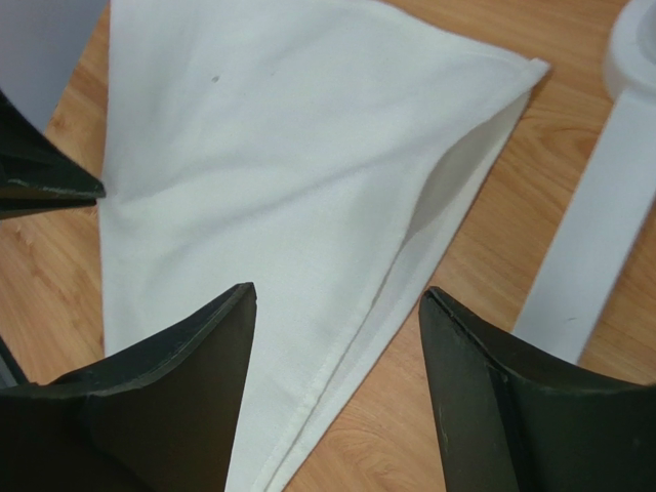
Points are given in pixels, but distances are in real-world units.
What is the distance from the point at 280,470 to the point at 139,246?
20.3 cm

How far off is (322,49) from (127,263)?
0.743 ft

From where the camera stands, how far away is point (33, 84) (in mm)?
478

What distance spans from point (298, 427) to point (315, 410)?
0.62 inches

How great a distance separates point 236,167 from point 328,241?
97mm

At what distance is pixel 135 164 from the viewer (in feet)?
1.22

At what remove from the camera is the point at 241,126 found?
32.1 cm

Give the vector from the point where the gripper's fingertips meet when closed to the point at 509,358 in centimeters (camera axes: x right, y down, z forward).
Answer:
(3.2, 0.5, -6.8)

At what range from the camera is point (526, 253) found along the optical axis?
0.22 m

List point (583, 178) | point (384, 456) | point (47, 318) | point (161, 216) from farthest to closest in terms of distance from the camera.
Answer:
1. point (47, 318)
2. point (161, 216)
3. point (384, 456)
4. point (583, 178)

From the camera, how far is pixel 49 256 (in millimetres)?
419

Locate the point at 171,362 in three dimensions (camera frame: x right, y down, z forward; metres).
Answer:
(-0.029, 0.022, 0.083)

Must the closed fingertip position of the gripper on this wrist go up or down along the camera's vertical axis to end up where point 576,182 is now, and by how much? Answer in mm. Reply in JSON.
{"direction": "up", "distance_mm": 47}

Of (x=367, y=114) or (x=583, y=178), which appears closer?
(x=583, y=178)

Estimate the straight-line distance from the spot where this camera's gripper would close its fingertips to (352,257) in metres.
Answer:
0.12

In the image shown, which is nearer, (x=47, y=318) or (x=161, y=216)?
(x=161, y=216)

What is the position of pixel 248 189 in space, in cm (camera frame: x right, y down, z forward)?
(-5.5, -4.0, 31.1)

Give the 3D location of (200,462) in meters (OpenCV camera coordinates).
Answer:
(-0.027, 0.045, 0.092)

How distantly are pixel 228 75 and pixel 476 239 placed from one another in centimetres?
22.4

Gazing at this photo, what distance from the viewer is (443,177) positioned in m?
0.24

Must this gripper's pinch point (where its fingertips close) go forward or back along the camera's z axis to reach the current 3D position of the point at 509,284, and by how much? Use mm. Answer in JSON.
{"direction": "forward", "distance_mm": 72}

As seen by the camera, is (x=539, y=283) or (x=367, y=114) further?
(x=367, y=114)

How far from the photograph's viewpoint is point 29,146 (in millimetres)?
309

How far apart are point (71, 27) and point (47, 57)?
0.137ft

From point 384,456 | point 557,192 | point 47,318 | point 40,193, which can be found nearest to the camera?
point 557,192

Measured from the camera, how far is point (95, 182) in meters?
0.34

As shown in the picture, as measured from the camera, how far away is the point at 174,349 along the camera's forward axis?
0.295 ft
